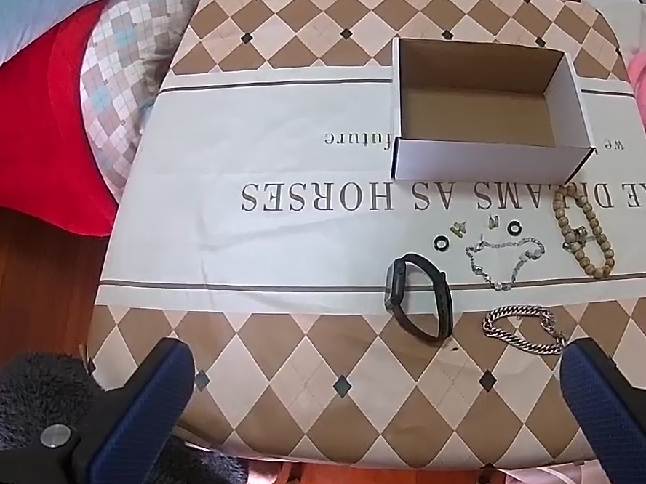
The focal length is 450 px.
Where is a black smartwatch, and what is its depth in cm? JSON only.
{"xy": [397, 276], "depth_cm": 35.0}
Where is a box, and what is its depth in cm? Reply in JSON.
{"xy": [478, 109], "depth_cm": 45.4}
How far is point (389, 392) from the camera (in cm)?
34.1
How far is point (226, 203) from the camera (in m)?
0.406
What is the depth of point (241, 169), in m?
0.422
